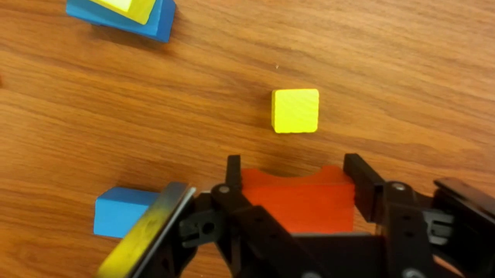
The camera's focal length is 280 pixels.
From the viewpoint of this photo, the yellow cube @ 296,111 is one hundred ninety-three millimetres away.
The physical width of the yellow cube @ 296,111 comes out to thirty-two millimetres.
